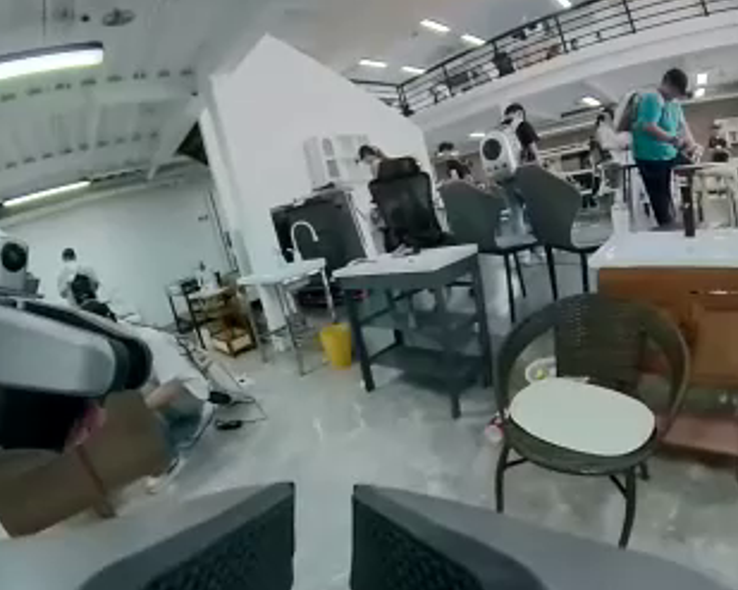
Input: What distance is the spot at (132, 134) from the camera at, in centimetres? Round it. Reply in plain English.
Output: From the viewpoint of this photo, the spot at (132, 134) is 399 cm away.
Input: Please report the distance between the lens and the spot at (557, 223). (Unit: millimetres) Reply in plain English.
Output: The spot at (557, 223) appears at a camera distance of 1560 mm.
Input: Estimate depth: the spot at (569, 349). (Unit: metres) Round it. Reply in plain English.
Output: The camera sees the spot at (569, 349) at a depth of 1.10 m.
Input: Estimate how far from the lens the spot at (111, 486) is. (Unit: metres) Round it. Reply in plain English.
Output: Seen from the camera, the spot at (111, 486) lies at a depth of 1.23 m.
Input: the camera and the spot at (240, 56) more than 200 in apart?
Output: No
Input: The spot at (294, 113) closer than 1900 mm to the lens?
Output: No
